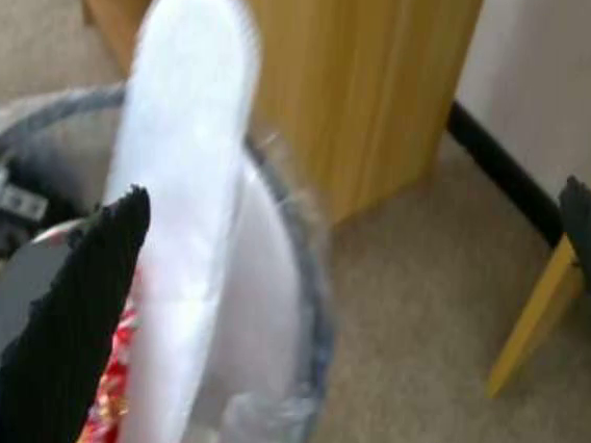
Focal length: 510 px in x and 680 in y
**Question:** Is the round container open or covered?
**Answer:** Open at the top

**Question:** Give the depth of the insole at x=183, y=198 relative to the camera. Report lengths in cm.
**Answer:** 25.9

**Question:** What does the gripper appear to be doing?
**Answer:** It seems to be putting a long white item into a bin or taking it out.

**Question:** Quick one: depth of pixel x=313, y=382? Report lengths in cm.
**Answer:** 24.5

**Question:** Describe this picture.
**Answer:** A blurry view from a gripper shows a long white item with a rounded end at a round bin with a pale liner and a grey rim, with a shiny red wrapper also visible and wooden furniture on a beige carpet nearby.

